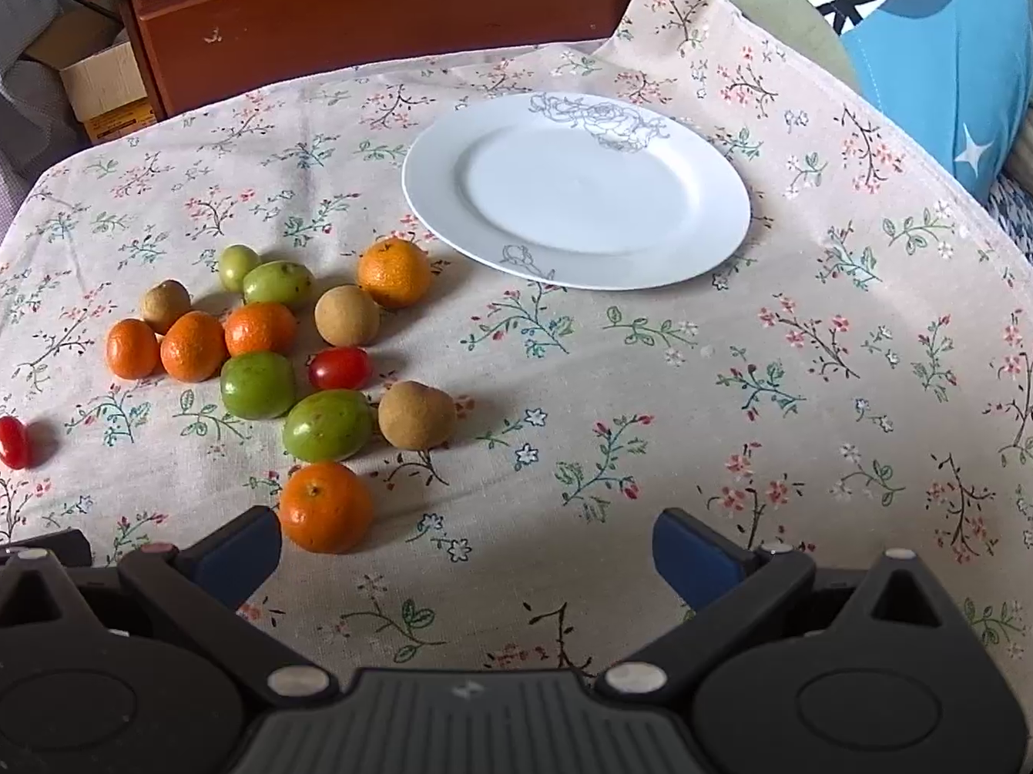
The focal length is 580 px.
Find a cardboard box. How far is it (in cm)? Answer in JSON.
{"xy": [103, 84], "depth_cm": 46.2}
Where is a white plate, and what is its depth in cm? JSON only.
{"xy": [587, 192], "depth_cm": 31.6}
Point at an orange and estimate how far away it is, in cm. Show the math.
Position in the image: (326, 500)
Edge pixels: (325, 462), (325, 553)
Apparent size = 553 - 462 = 91 px
Real size ~ 3.2 cm
Depth = focal length * real size / apparent size = 580 * 3.2 / 91 = 20.4 cm
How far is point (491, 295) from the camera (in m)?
0.27
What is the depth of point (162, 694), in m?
0.05
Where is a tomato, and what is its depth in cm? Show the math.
Position in the image: (343, 365)
Edge pixels: (307, 369), (372, 367)
Apparent size = sqrt((372 - 307)**2 + (369 - 367)**2) = 65 px
Real size ~ 2.7 cm
Depth = focal length * real size / apparent size = 580 * 2.7 / 65 = 24.1 cm
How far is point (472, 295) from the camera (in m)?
0.27
